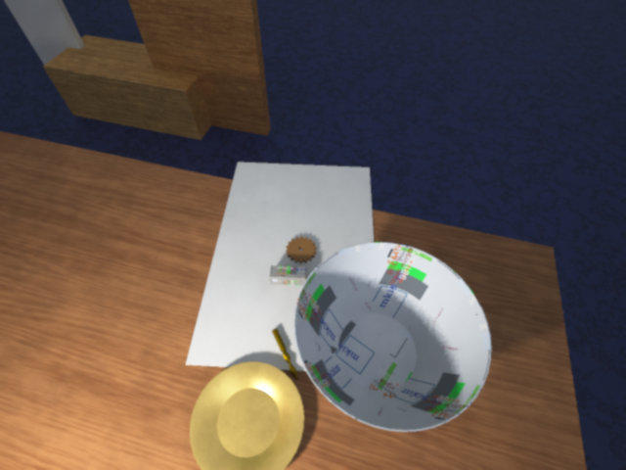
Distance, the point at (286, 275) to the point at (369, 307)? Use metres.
around 0.146 metres
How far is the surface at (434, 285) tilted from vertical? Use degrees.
around 27 degrees
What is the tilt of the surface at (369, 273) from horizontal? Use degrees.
around 60 degrees
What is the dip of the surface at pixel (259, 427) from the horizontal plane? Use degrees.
around 0 degrees
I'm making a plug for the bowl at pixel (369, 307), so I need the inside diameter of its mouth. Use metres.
around 0.243 metres
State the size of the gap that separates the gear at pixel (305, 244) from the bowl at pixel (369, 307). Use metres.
around 0.106 metres
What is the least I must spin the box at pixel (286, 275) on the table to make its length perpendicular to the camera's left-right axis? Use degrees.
around 89 degrees
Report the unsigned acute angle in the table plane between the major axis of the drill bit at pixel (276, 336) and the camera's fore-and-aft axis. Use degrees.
around 28 degrees
